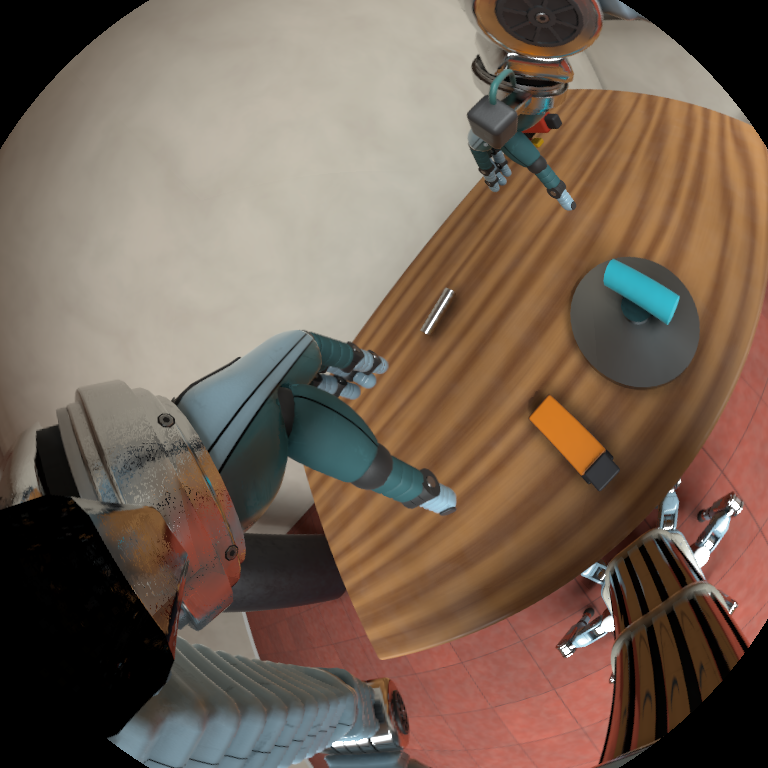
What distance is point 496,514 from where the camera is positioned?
0.954 feet

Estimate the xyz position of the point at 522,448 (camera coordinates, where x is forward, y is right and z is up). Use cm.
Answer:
(29.6, 16.9, -7.9)

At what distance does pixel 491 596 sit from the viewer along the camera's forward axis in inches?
9.80

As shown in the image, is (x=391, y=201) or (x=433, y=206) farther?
(x=433, y=206)

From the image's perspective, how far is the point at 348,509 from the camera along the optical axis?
0.478m

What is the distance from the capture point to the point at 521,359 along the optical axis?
0.331 metres

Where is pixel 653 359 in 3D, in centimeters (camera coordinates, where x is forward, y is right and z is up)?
(19.0, 29.4, 2.7)

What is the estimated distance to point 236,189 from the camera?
64.3cm

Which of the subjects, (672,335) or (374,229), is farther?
(374,229)

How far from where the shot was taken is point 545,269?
13.03 inches

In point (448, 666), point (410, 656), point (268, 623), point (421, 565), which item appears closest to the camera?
point (421, 565)

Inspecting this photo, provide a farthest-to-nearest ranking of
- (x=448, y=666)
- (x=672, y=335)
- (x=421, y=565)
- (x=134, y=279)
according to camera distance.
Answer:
(x=448, y=666)
(x=134, y=279)
(x=421, y=565)
(x=672, y=335)

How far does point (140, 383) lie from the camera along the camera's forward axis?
85.7 centimetres

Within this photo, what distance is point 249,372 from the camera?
0.073 meters

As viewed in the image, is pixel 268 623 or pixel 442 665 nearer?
pixel 442 665

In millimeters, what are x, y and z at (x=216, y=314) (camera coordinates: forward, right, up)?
(880, -642, 266)

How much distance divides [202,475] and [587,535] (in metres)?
0.336

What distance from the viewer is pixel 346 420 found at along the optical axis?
0.277 feet

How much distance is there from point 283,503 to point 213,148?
2.119 meters

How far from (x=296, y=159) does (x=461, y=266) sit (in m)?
0.724

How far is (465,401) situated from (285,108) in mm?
1039

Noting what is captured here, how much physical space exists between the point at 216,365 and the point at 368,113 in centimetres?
116.5

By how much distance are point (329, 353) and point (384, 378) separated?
1.267ft
